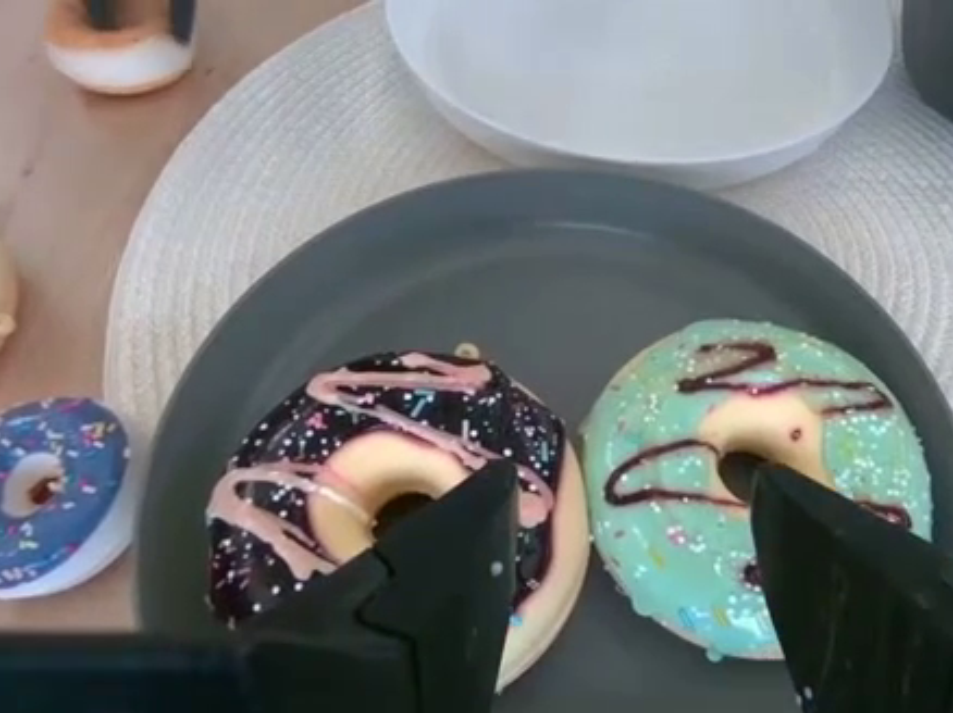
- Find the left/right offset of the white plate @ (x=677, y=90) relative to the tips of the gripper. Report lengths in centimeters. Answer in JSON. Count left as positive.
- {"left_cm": -3.1}
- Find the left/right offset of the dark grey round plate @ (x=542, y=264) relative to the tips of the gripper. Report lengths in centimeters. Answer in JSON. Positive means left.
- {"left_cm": 2.0}
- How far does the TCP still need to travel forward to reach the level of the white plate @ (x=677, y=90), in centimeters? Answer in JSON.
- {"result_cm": 20.3}
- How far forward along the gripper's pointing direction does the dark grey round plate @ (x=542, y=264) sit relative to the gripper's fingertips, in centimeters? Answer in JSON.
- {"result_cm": 12.4}
